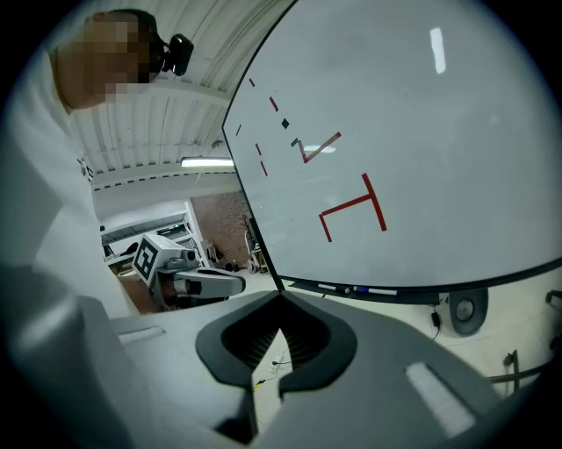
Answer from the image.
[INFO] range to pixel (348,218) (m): 0.29
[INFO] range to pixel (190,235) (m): 1.96
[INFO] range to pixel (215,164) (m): 2.13
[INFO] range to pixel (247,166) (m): 0.55
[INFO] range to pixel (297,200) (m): 0.39
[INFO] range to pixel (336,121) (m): 0.23
